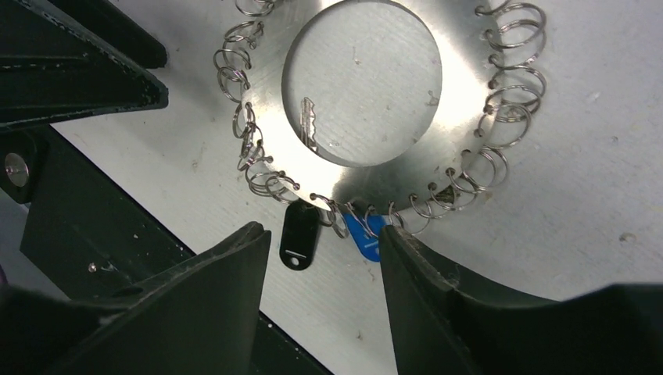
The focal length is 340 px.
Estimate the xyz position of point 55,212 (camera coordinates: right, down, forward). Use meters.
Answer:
(-0.240, 0.022, 0.295)

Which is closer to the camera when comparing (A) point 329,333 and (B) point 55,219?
(A) point 329,333

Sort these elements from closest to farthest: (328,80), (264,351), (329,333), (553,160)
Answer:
(553,160)
(328,80)
(329,333)
(264,351)

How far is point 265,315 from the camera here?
0.786 feet

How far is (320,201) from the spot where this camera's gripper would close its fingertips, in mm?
56

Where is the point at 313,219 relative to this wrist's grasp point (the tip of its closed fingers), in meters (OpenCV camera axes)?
(-0.006, 0.002, 0.056)

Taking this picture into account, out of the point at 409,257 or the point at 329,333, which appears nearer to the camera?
the point at 409,257

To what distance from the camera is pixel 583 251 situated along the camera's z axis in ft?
0.532

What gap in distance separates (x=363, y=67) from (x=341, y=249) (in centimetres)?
10.6

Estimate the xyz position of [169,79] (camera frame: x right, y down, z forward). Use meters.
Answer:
(-0.108, -0.073, 0.227)

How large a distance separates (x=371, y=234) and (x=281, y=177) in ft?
0.210

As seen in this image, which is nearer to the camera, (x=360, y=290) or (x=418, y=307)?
(x=418, y=307)

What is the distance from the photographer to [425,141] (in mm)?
177

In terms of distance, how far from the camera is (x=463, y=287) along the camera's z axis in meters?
0.074

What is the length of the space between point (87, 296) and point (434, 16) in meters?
0.352

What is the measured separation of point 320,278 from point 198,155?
0.116 metres

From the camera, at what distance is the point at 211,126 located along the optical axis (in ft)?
0.729

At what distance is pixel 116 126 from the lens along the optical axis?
252 millimetres

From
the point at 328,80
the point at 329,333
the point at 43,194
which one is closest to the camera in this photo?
the point at 328,80

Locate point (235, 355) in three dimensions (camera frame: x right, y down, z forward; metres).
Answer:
(-0.028, 0.051, 0.101)

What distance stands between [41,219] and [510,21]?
0.390 meters

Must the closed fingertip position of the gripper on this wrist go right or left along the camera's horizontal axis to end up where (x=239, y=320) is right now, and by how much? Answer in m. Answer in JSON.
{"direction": "left", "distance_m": 0.025}

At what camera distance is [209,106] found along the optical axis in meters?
0.220

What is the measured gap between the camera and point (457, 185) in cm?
17.6

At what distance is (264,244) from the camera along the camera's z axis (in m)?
0.147

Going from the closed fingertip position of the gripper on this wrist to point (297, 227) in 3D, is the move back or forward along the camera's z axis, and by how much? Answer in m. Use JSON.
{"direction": "forward", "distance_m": 0.060}

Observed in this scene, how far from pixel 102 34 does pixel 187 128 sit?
69 mm
